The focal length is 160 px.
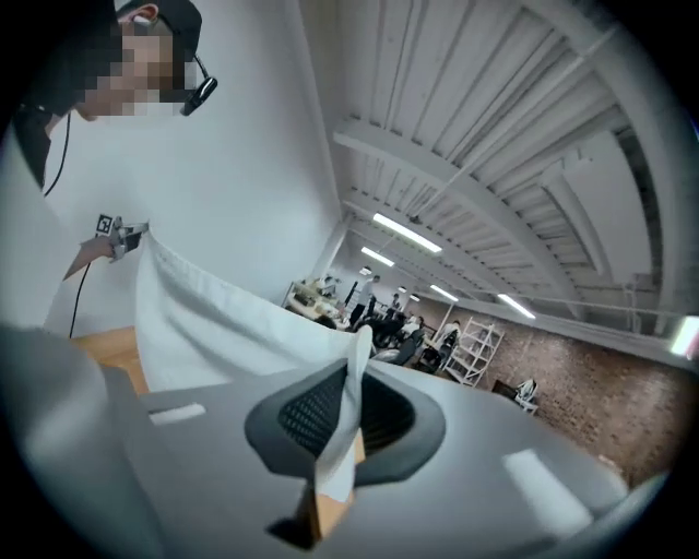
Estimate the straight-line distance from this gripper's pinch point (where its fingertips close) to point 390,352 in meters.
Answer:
1.640

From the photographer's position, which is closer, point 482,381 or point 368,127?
point 368,127

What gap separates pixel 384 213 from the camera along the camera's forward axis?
326.2 cm

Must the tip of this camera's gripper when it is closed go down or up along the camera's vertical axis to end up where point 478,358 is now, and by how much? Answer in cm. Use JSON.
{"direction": "down", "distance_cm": 228.0}

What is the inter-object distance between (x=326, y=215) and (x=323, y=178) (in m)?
1.056

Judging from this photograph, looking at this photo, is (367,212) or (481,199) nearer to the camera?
(481,199)

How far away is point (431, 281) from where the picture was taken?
16.413 feet

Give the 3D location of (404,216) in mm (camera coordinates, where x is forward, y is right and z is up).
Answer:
(3230, 1111, 1292)

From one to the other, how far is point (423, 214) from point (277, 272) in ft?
9.131

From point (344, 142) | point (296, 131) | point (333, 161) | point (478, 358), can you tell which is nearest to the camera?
point (296, 131)

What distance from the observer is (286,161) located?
1.371m

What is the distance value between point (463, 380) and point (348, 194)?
5753 mm

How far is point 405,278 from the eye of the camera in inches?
208.50

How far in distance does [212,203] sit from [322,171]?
172.2cm

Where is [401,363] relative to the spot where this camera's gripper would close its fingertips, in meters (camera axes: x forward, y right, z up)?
(1.388, 0.503, -0.785)

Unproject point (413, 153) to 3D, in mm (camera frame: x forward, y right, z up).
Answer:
(1456, 664, 1343)

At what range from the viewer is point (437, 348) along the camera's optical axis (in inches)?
136.38

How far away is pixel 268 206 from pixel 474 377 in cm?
607.0

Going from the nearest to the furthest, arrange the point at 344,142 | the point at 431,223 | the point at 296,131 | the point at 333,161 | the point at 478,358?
the point at 296,131 < the point at 344,142 < the point at 333,161 < the point at 431,223 < the point at 478,358

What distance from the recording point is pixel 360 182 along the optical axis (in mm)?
2856

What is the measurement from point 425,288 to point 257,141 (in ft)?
18.289

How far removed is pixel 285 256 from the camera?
2.530 metres

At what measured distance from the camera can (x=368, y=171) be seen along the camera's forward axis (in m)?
2.416

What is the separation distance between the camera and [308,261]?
149.51 inches

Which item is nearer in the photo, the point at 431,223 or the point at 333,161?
the point at 333,161

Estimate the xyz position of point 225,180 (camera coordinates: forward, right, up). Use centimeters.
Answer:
(90.6, -89.9, 70.1)

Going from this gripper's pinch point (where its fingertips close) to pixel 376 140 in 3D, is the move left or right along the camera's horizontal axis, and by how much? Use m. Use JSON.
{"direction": "right", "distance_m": 0.275}
